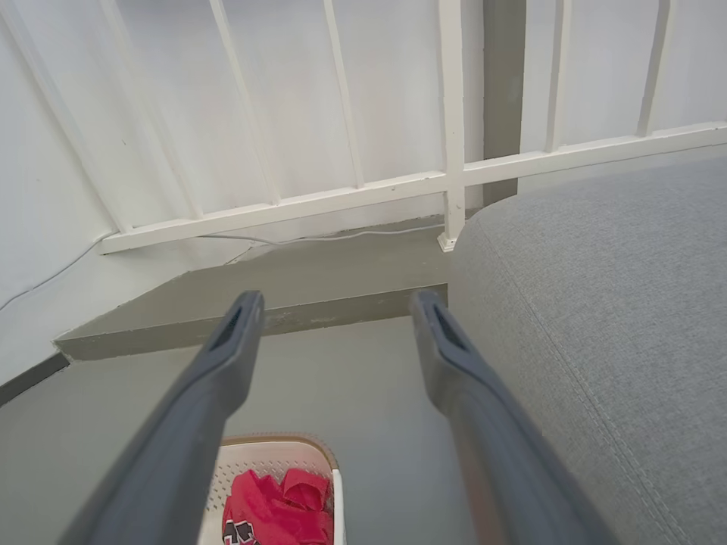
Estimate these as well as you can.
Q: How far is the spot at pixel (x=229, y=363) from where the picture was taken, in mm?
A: 79 mm
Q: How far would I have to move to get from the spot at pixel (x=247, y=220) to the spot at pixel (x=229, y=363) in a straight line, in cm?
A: 79.5 cm
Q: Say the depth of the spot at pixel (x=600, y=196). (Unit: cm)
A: 41.9 cm
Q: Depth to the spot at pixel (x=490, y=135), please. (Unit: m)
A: 0.972 m
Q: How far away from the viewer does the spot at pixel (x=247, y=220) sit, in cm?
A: 82.6 cm
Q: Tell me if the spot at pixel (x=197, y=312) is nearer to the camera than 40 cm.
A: no
